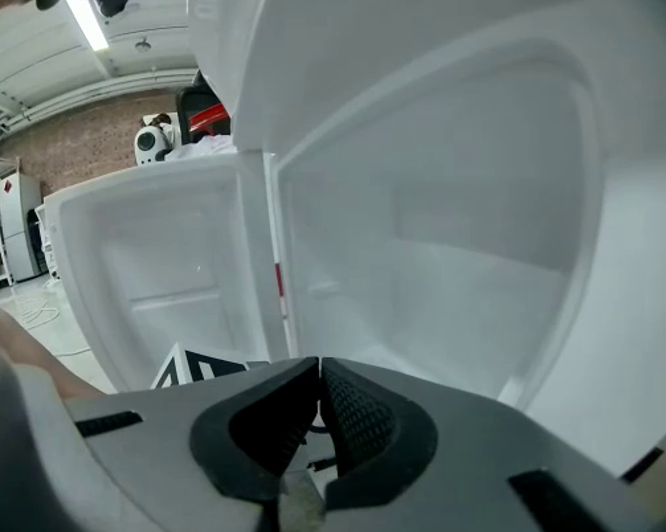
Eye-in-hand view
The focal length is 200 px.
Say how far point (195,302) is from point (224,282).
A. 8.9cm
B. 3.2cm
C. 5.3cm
C
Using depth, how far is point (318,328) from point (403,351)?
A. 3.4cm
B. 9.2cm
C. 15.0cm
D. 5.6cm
C
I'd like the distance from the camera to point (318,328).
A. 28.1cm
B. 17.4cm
A
